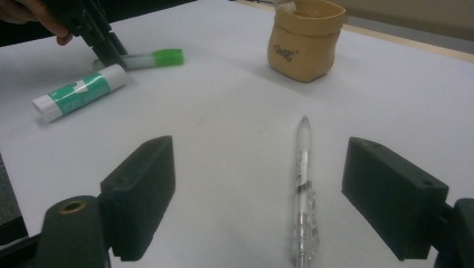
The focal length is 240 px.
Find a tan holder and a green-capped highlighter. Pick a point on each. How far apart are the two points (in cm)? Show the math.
Tan holder: at (304, 38), depth ≈ 26.9 cm
Green-capped highlighter: at (151, 57), depth ≈ 33.5 cm
Difference across the image ≈ 19.3 cm
Depth difference = 33.5 - 26.9 = 6.6 cm
Total distance = √(difference across the image² + depth difference²) = √(19.3² + 6.6²) = 20.4 cm
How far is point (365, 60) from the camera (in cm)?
35.0
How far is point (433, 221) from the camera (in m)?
0.066
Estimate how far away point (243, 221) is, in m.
0.170
